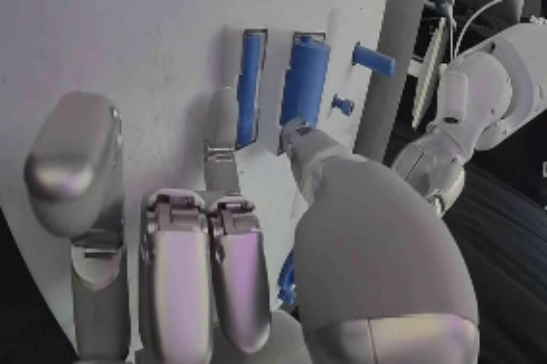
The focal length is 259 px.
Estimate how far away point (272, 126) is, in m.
0.168
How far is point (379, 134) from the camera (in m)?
0.531
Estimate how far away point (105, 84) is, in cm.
8.9
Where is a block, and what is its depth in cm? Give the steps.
Location: (305, 68)
Endpoints: (285, 78), (325, 85)
Apparent size = sqrt((325 - 285)**2 + (85 - 78)**2) = 41 px
Real size ~ 2.6 cm
Depth = focal length * real size / apparent size = 259 * 2.6 / 41 = 16.4 cm
